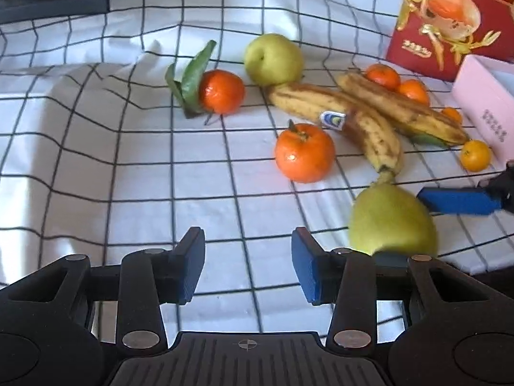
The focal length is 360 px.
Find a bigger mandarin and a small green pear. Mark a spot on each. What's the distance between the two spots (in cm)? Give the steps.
Bigger mandarin: at (303, 152), depth ≈ 26.4 cm
Small green pear: at (272, 58), depth ≈ 34.4 cm
Difference across the image ≈ 9.2 cm
Depth difference = 34.4 - 26.4 = 8.0 cm
Total distance = sqrt(difference across the image^2 + depth difference^2) = sqrt(9.2^2 + 8.0^2) = 12.2 cm
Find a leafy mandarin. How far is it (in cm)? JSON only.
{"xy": [221, 92], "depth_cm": 31.4}
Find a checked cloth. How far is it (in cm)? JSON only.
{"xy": [53, 144], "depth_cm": 24.9}
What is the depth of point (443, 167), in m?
0.317
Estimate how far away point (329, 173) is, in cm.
29.8
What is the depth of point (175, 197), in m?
0.262
